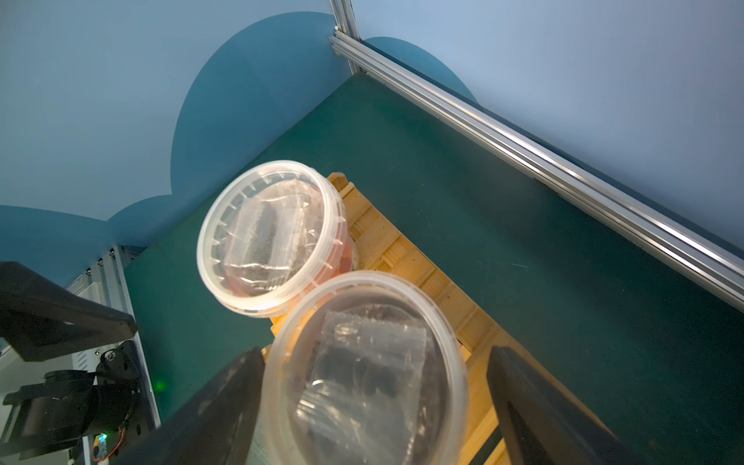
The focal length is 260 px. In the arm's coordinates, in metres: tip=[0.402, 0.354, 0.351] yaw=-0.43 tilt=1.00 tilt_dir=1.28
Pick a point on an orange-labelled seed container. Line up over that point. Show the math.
Orange-labelled seed container: at (367, 371)
Spot straight below the gripper: (374, 366)
Offset right in the picture ≈ 0.000 m
Offset up in the picture ≈ -0.001 m
Picture right, in the arm's axes = (cos(yaw), sin(yaw)) = (cos(-0.43), sin(-0.43)) = (0.909, -0.417)
Picture up, in the arm's axes = (-sin(yaw), cos(yaw)) = (0.417, 0.909)
Move = offset right × picture right + offset up × picture up = 0.000 × (0.909, -0.417) + (-0.001) × (0.417, 0.909) = (0.000, -0.001) m
Goal = tip + move = (0.402, 0.354) + (0.000, -0.001) = (0.402, 0.353) m
Length of the move = √(0.000² + (-0.001)²) = 0.001 m
Lined up before the move (within 0.02 m)? 0.001 < 0.02, so yes
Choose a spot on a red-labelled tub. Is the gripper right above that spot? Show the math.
Red-labelled tub: at (274, 238)
Spot straight below the gripper: (374, 366)
Offset right in the picture ≈ -0.045 m
Offset up in the picture ≈ 0.047 m
Picture right, in the arm's axes = (cos(yaw), sin(yaw)) = (cos(-0.43), sin(-0.43)) = (0.909, -0.417)
Picture up, in the arm's axes = (-sin(yaw), cos(yaw)) = (0.417, 0.909)
Move = offset right × picture right + offset up × picture up = -0.045 × (0.909, -0.417) + 0.047 × (0.417, 0.909) = (-0.021, 0.061) m
Goal = tip + move = (0.402, 0.354) + (-0.021, 0.061) = (0.381, 0.415) m
Length of the move = √((-0.021)² + 0.061²) = 0.065 m
Lined up (within 0.02 m)? 0.065 ≥ 0.02, so no
